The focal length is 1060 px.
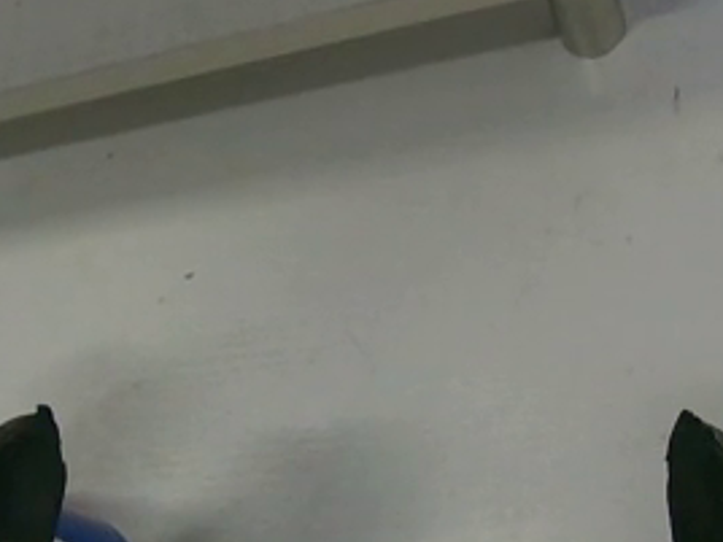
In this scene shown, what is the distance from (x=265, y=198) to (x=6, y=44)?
0.12 meters

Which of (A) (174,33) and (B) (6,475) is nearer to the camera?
(B) (6,475)

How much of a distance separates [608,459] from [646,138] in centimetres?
11.6

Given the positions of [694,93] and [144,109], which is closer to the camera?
[694,93]

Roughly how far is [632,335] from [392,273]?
3.57 inches

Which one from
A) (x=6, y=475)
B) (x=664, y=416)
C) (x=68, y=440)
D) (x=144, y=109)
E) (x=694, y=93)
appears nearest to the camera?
(x=6, y=475)

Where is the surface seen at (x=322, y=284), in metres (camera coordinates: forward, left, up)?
(0.396, 0.014, -0.005)

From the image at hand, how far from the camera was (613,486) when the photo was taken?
12.86 inches

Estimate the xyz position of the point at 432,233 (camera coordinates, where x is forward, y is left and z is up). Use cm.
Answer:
(38.8, -2.6, 1.4)

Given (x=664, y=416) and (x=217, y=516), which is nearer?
(x=664, y=416)

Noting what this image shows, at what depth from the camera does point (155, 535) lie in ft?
1.24

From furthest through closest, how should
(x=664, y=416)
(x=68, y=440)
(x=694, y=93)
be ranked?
(x=68, y=440) > (x=694, y=93) > (x=664, y=416)

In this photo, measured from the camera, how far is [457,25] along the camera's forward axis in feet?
1.39

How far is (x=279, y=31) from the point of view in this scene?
14.61 inches

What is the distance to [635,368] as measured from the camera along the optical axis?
0.34 metres

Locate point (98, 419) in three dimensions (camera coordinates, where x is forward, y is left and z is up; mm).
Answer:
(408, 100, -57)

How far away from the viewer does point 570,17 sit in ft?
1.24

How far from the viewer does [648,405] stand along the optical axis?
0.33 metres

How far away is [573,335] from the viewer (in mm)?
352

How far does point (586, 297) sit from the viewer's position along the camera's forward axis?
0.36 metres

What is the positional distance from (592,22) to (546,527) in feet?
0.58

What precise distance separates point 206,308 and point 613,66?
7.01 inches

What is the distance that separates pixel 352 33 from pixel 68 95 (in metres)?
0.11
